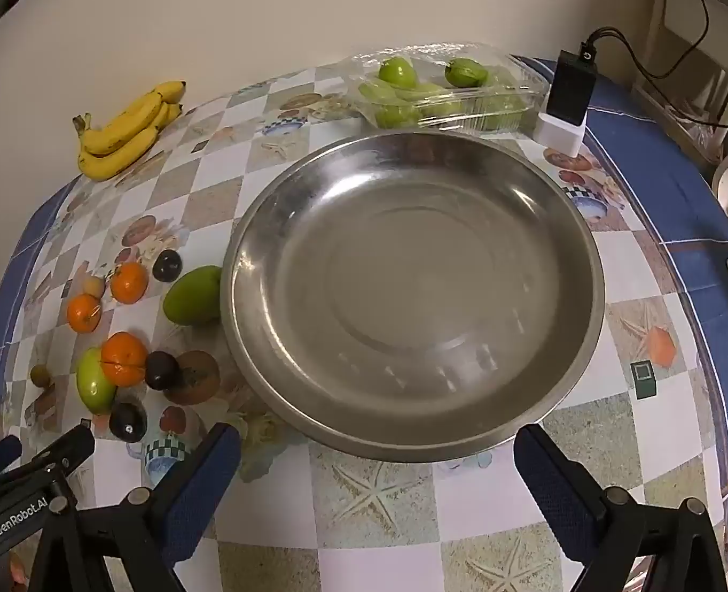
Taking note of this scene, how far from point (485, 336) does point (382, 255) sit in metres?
0.087

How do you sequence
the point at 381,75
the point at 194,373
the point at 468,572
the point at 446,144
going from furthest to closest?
the point at 381,75
the point at 446,144
the point at 194,373
the point at 468,572

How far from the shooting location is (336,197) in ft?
0.826

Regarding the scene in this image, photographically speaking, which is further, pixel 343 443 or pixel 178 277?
pixel 178 277

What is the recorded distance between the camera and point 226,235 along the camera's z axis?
0.260 metres

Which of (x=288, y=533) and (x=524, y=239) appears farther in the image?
(x=524, y=239)

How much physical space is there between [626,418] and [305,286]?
0.228 m

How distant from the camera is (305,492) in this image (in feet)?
0.514

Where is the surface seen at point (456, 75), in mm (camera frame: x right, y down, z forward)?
(101, -254, 301)

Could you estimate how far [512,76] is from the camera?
34.2 cm

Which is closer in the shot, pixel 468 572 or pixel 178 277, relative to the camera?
pixel 468 572

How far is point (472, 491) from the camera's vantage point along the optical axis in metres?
0.144

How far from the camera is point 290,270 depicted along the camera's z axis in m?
0.226

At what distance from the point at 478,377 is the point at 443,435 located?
0.047 metres

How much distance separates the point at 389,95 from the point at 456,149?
0.331 feet

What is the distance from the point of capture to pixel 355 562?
0.133 metres

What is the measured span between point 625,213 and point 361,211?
233 mm

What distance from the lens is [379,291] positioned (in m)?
0.211

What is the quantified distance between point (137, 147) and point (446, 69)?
0.444 meters

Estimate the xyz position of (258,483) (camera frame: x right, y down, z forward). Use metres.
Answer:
(-0.063, 0.107, 0.162)

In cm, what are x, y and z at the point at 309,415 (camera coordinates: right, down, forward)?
(-2.7, 5.7, 14.9)

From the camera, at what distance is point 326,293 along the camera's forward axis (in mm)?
215

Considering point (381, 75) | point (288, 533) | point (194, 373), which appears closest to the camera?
point (288, 533)
